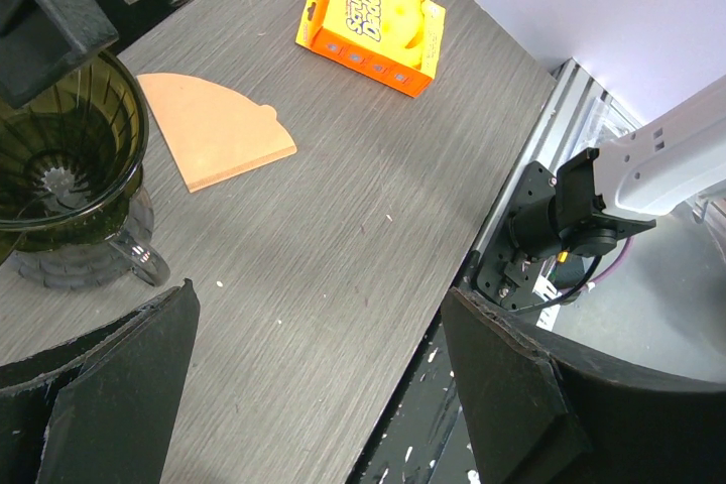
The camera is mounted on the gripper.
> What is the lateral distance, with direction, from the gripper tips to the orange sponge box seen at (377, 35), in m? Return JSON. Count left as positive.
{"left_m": -0.053}
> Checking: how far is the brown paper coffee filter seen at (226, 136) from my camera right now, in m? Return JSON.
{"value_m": 0.413}
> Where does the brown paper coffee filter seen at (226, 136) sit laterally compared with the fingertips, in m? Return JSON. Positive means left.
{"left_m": 0.096}
